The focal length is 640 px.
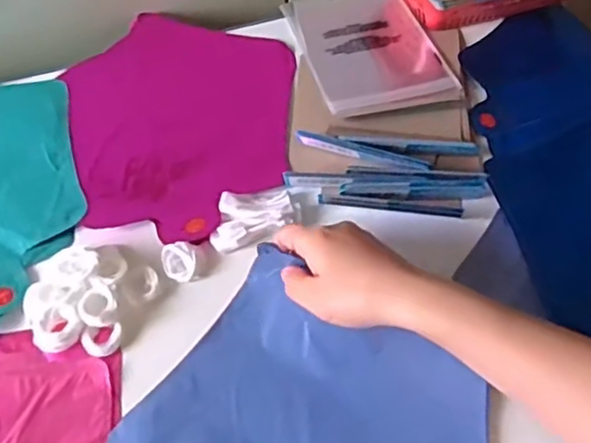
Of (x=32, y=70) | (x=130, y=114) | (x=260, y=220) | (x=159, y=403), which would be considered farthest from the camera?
(x=32, y=70)

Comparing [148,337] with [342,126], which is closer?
[148,337]

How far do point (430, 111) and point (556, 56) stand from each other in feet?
0.745

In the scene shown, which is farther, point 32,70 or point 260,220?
point 32,70

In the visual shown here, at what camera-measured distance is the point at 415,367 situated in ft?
1.481

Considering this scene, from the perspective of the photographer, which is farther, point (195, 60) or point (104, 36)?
point (104, 36)

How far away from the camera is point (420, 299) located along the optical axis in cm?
39.9

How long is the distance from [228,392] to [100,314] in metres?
0.103

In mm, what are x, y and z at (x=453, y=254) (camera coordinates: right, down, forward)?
(124, 23, 504)

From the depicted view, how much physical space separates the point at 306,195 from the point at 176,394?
0.566 feet

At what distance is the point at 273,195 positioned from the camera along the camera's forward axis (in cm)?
52.8

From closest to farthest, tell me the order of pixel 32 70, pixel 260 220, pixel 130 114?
pixel 260 220 < pixel 130 114 < pixel 32 70

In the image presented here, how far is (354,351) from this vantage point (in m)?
0.461

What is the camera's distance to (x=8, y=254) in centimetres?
51.8

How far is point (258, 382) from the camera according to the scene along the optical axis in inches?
18.03

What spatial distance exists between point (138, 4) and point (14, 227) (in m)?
0.301

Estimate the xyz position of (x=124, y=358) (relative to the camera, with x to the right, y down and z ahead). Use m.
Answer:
(-0.114, 0.088, 0.476)

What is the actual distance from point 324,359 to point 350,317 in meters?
0.052

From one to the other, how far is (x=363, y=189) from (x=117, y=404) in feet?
0.741

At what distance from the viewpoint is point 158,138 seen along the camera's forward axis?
0.576 meters

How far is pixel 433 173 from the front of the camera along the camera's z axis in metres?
0.510

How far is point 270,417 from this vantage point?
1.468 ft

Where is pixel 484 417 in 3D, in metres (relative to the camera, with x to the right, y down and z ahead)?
(0.122, 0.122, 0.433)
